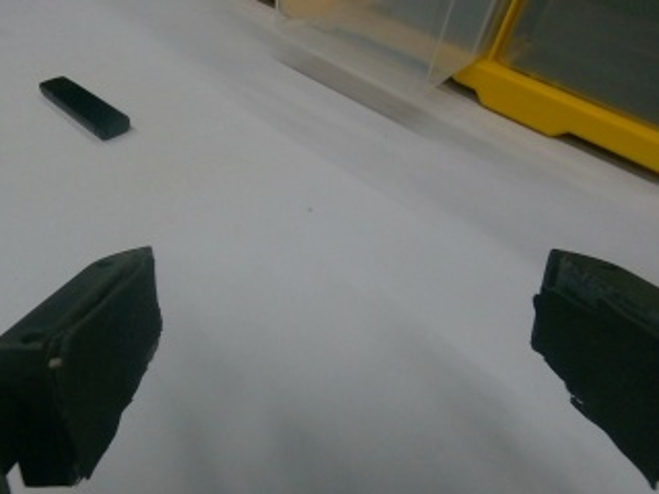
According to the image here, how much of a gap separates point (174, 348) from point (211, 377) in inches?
0.69

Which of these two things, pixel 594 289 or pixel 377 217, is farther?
pixel 377 217

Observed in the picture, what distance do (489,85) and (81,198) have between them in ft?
0.848

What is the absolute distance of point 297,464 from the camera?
0.136m

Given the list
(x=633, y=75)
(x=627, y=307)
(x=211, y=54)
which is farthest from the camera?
(x=211, y=54)

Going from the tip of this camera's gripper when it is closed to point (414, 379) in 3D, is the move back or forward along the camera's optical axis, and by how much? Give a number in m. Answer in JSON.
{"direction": "forward", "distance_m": 0.049}

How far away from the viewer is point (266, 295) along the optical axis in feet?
0.579

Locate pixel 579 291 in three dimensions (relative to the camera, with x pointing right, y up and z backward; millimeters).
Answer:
(46, -8, -86)

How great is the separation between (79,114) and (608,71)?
30.0 centimetres

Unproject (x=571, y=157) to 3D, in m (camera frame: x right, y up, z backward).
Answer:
(0.149, 0.055, -0.285)

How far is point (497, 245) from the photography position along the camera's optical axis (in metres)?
0.219

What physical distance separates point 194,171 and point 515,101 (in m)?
0.212

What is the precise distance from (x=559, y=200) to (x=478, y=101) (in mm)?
104

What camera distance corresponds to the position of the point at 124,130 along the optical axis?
0.232 metres

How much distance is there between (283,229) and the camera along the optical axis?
203 millimetres

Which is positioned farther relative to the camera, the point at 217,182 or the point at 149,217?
the point at 217,182

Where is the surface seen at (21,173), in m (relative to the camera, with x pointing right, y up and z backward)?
(-0.145, 0.035, -0.200)

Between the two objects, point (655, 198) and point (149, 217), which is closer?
point (149, 217)

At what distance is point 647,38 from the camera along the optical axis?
0.252 m

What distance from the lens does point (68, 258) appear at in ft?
0.567

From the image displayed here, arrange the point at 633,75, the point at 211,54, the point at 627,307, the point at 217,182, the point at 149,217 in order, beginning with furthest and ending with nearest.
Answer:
the point at 211,54 > the point at 633,75 > the point at 217,182 > the point at 149,217 > the point at 627,307

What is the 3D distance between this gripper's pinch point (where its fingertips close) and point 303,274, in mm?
75

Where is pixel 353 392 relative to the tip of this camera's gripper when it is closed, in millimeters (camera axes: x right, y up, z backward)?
(7, -42, -42)

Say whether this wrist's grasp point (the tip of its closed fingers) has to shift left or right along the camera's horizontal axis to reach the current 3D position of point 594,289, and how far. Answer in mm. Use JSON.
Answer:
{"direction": "right", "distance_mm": 46}

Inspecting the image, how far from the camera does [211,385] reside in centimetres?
14.7

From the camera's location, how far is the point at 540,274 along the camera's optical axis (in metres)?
0.210

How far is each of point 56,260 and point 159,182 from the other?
0.200 feet
